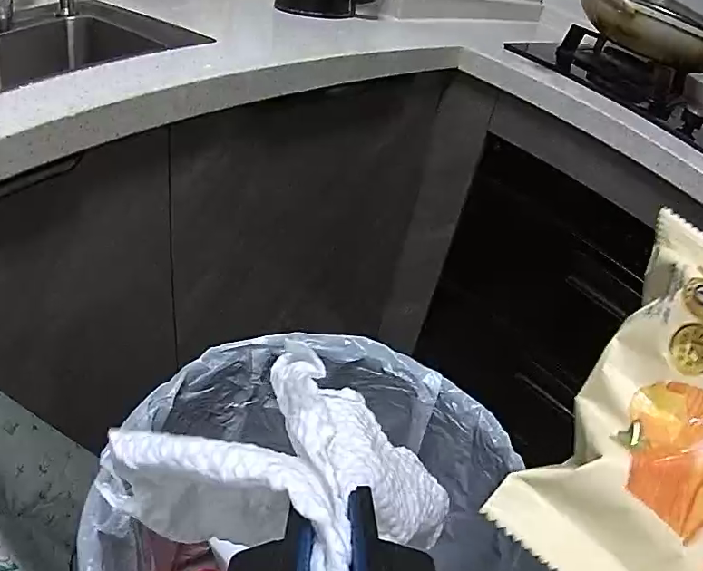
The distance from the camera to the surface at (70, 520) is 49.3 cm.
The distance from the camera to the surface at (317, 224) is 84.0 cm.
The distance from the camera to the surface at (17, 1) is 74.8 cm.
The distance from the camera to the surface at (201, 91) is 53.0 cm.
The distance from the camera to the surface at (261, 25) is 71.5 cm.
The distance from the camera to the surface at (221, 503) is 12.9 cm.
